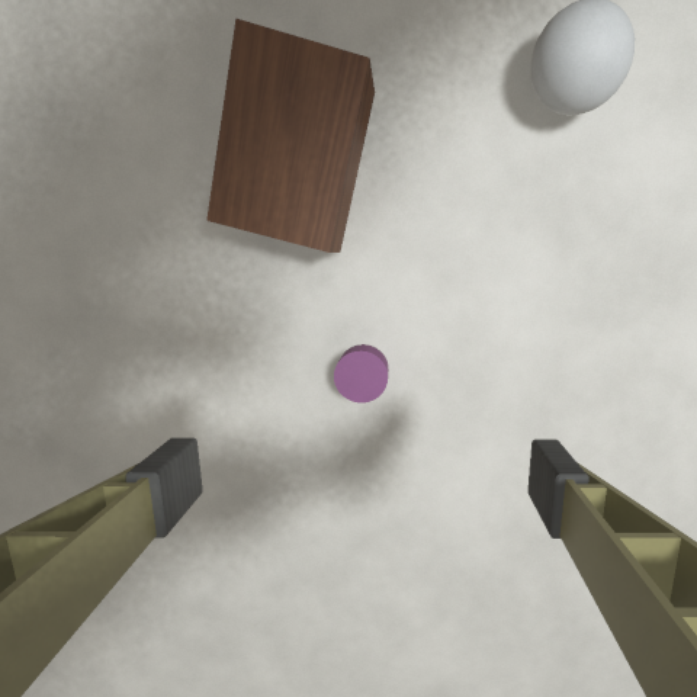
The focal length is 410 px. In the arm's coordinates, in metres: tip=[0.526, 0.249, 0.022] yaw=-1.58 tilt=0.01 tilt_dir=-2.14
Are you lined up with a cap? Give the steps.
Cap: at (362, 373)
Where the gripper would land: (380, 375)
Error right in the image ≈ -0.009 m
Error up in the image ≈ 0.001 m
Image right, in the arm's axes = (cos(yaw), sin(yaw)) = (cos(-1.58), sin(-1.58)) = (-0.009, -1.000)
Image up, in the arm's axes = (-sin(yaw), cos(yaw)) = (1.000, -0.009)
Move = error right · image right + error up · image up = -0.009 · (-0.009, -1.000) + 0.001 · (1.000, -0.009) = (0.001, 0.009) m
New position = tip + move = (0.526, 0.249) + (0.001, 0.009) = (0.527, 0.258) m
Length of the move = √(0.001² + 0.009²) = 0.009 m
Lined up (within 0.02 m)? 0.009 < 0.02, so yes
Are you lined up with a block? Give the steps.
Block: at (291, 137)
Where the gripper would land: (380, 375)
Error right in the image ≈ -0.034 m
Error up in the image ≈ 0.104 m
Image right, in the arm's axes = (cos(yaw), sin(yaw)) = (cos(-1.58), sin(-1.58)) = (-0.009, -1.000)
Image up, in the arm's axes = (-sin(yaw), cos(yaw)) = (1.000, -0.009)
Move = error right · image right + error up · image up = -0.034 · (-0.009, -1.000) + 0.104 · (1.000, -0.009) = (0.104, 0.033) m
New position = tip + move = (0.526, 0.249) + (0.104, 0.033) = (0.630, 0.282) m
Length of the move = √(0.104² + 0.033²) = 0.109 m
Lined up (within 0.02 m)? 0.109 ≥ 0.02, so no
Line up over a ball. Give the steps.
Ball: at (583, 57)
Where the gripper would land: (380, 375)
Error right in the image ≈ 0.078 m
Error up in the image ≈ 0.133 m
Image right, in the arm's axes = (cos(yaw), sin(yaw)) = (cos(-1.58), sin(-1.58)) = (-0.009, -1.000)
Image up, in the arm's axes = (-sin(yaw), cos(yaw)) = (1.000, -0.009)
Move = error right · image right + error up · image up = 0.078 · (-0.009, -1.000) + 0.133 · (1.000, -0.009) = (0.132, -0.079) m
New position = tip + move = (0.526, 0.249) + (0.132, -0.079) = (0.658, 0.170) m
Length of the move = √(0.132² + (-0.079)²) = 0.154 m
Lined up before the move (within 0.02 m)? 0.154 ≥ 0.02, so no
